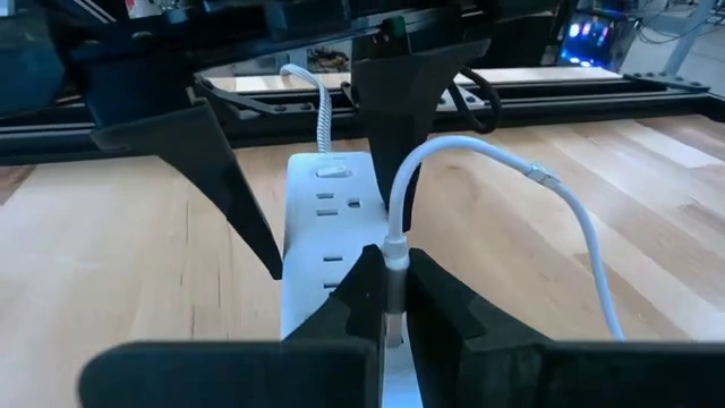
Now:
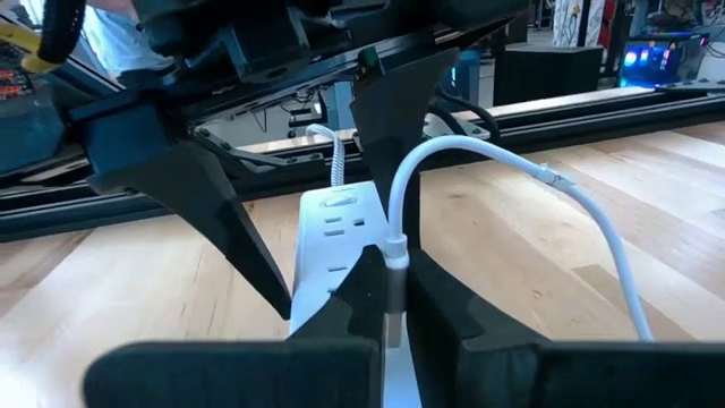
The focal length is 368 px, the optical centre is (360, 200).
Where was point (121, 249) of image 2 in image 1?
[82, 197]
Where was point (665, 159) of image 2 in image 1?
[634, 149]
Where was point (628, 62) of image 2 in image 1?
[571, 34]
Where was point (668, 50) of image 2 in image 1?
[607, 28]
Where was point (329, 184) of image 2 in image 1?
[315, 140]
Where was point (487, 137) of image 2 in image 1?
[482, 108]
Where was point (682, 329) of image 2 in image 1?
[667, 318]
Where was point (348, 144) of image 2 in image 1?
[335, 95]
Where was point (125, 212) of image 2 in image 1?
[77, 149]
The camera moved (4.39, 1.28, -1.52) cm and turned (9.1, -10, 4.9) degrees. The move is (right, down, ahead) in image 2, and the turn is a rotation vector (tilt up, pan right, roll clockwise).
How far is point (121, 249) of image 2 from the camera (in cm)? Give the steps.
Match in image 1: (82, 197)
Lens distortion: small
Without the rotation = (82, 197) rotated by (-9.1, 10, -4.9) degrees = (172, 272)
Parallax in x = 172 - 121 = 51 px
Pixels from centre = 172 - 360 = -188 px
Depth = (focal length * move right - pixels from centre * move ahead) / parallax = (368 * 4.39 - (-188) * (-1.52)) / 51 = (1615.52 - 285.76) / 51 = 1329.76 / 51 = 26.1 cm
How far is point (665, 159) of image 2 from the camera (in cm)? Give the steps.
Match in image 1: (634, 149)
Lens distortion: small
Without the rotation = (634, 149) rotated by (-9.1, 10, -4.9) degrees = (740, 175)
Parallax in x = 740 - 665 = 75 px
Pixels from centre = 740 - 360 = 380 px
Depth = (focal length * move right - pixels from centre * move ahead) / parallax = (368 * 4.39 - 380 * (-1.52)) / 75 = (1615.52 - (-577.6)) / 75 = 2193.12 / 75 = 29.2 cm
